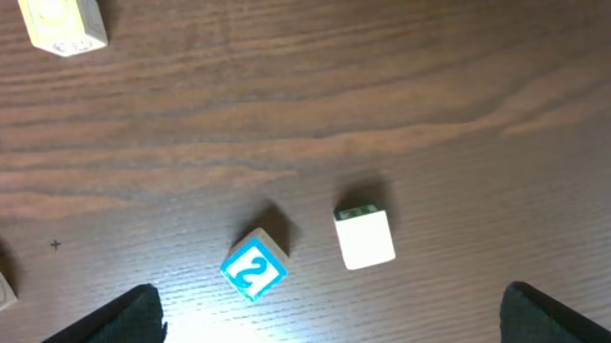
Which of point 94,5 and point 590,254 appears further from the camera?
point 590,254

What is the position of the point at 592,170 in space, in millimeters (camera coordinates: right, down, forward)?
(200, 0, 271)

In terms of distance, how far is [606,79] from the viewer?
10.50 inches

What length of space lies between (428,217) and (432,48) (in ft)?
0.37

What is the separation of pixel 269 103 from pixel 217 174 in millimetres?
57

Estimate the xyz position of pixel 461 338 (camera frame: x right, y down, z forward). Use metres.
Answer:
(0.108, 0.116, 0.278)

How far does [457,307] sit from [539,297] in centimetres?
21.8

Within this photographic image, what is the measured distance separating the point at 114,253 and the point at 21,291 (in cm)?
6.4

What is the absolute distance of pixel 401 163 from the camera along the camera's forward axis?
0.881 feet

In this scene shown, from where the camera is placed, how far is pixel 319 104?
26.5cm

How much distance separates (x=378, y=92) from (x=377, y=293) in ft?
0.44

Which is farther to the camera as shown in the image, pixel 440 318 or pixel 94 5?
pixel 440 318

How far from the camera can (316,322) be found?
27.5 centimetres

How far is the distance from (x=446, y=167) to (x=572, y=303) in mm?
135

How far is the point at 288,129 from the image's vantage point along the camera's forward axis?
0.27 m

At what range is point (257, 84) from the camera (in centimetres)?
26.3

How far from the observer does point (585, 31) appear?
0.26 m

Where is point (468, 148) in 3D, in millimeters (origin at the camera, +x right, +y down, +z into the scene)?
(110, -16, 268)

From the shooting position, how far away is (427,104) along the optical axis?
10.47 inches

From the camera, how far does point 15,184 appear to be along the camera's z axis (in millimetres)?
265
